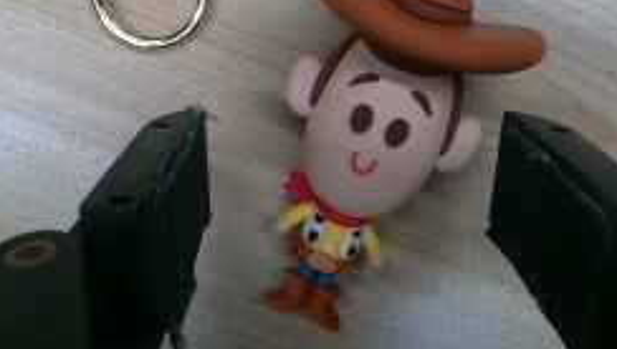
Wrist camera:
the surface at (x=218, y=87) depth estimate (centimeters): 11.3
nearer to lens (the cowboy figure keychain at (x=372, y=142) / the surface at (x=400, y=312)): cowboy figure keychain at (x=372, y=142)
the surface at (x=496, y=324) camera depth (centimeters): 12.5
the surface at (x=385, y=297) distance from viewpoint (centimeters): 12.3
the surface at (x=512, y=319) distance to camera (centimeters): 12.5
